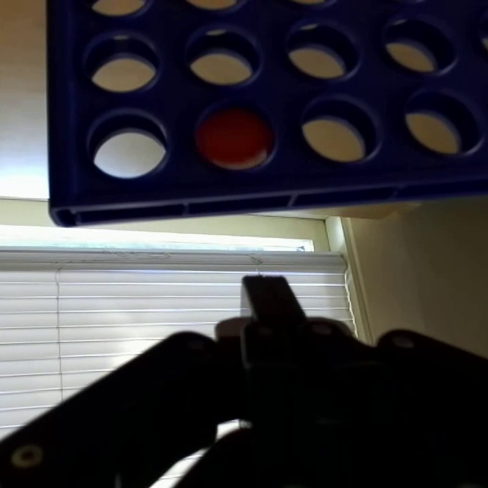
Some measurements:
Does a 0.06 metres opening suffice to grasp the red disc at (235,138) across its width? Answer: yes
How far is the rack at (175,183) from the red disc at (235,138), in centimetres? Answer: 2.6 centimetres
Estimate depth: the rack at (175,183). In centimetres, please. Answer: 15.3 centimetres, roughly.
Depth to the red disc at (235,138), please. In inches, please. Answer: Estimated at 6.3 inches.
